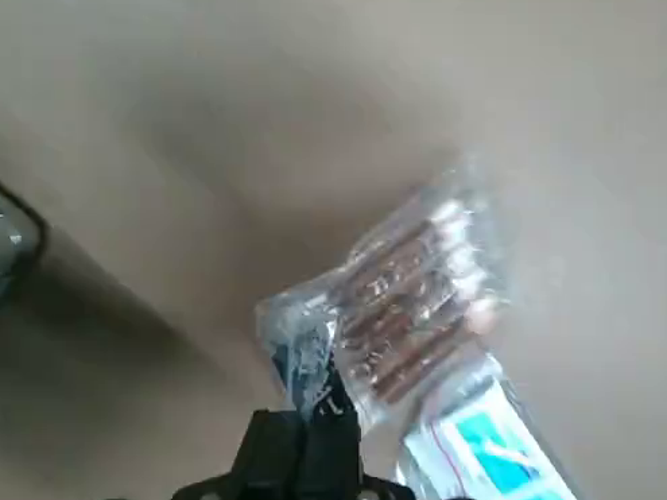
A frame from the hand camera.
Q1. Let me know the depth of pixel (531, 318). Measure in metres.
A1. 0.225 m

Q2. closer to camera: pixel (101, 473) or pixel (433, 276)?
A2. pixel (433, 276)

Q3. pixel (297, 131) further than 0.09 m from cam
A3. yes

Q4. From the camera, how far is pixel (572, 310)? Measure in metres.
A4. 0.223 m

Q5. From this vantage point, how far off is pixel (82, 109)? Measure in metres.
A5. 0.223 m

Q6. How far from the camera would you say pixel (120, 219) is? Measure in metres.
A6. 0.230 m

